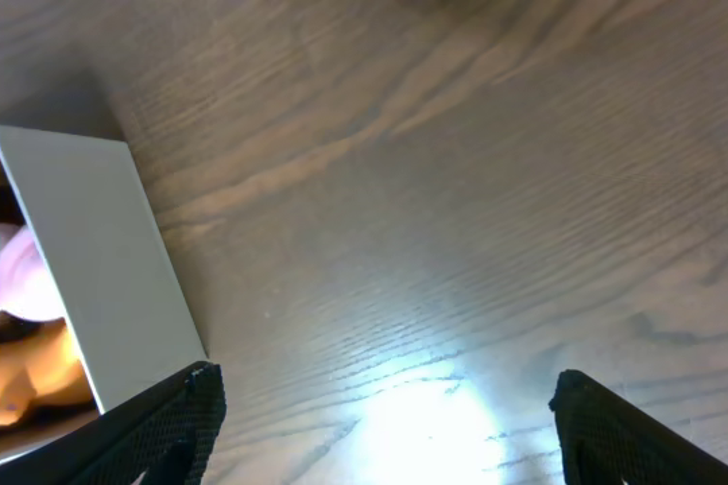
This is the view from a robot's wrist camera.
[request] If the gripper moved sideways into the yellow toy at (22,375), which side of the gripper, left or right, would trail behind the contact, as the camera sees it?
[reply] right
[request] Which half of the photo could you skip when looking for the yellow toy at (22,375), left or right?
[reply] right
